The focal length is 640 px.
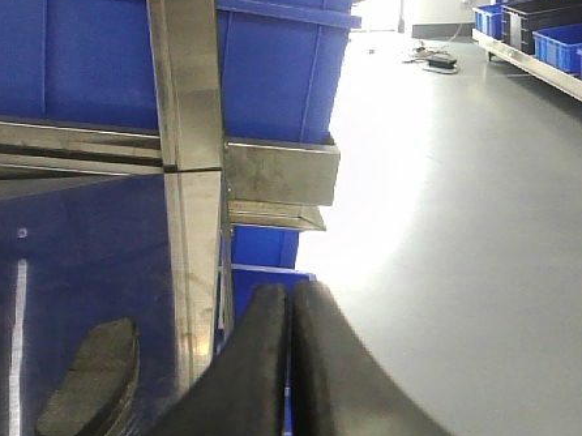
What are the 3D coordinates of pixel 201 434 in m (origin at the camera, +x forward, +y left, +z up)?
(0.072, 0.010, -0.023)

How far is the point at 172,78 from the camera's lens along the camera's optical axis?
626 millimetres

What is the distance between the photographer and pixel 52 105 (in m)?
0.717

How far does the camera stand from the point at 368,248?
2314 mm

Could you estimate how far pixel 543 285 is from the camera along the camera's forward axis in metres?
2.095

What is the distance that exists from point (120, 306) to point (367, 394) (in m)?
0.389

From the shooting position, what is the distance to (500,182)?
110.01 inches

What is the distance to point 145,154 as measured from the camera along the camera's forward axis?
2.292ft

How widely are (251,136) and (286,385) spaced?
67.9cm

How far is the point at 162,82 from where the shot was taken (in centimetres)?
63.0

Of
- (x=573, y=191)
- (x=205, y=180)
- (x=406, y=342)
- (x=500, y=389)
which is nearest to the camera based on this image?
(x=205, y=180)

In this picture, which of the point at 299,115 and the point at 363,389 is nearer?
the point at 363,389

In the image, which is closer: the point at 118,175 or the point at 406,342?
the point at 118,175

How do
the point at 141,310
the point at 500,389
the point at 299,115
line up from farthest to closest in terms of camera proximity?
1. the point at 500,389
2. the point at 299,115
3. the point at 141,310

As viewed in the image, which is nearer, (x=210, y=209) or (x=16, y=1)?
(x=210, y=209)

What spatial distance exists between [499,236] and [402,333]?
0.710 meters

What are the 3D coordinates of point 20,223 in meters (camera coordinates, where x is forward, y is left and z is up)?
(0.560, 0.233, -0.005)

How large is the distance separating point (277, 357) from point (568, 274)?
2.253 metres

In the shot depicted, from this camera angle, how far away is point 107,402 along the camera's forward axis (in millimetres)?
342

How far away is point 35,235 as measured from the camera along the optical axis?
1.772 feet

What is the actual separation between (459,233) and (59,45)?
76.59 inches

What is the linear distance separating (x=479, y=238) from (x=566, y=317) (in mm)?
496

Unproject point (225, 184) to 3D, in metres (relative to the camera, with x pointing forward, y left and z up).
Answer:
(0.679, 0.070, 0.035)
